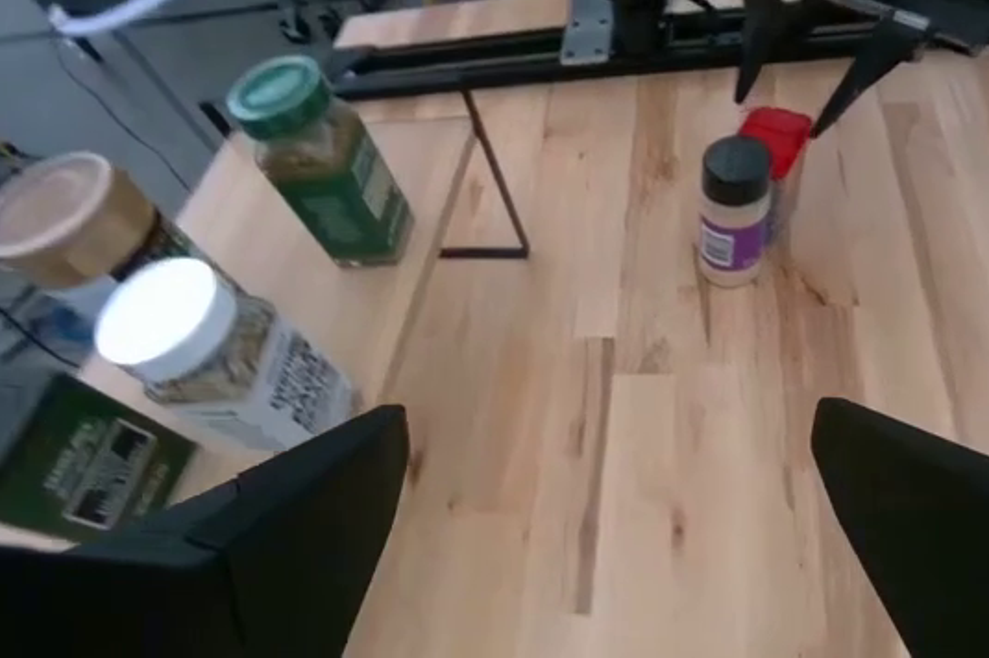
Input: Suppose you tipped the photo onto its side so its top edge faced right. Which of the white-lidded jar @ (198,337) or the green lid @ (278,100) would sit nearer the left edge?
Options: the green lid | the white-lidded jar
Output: the white-lidded jar
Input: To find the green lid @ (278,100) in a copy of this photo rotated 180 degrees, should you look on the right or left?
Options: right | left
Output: right
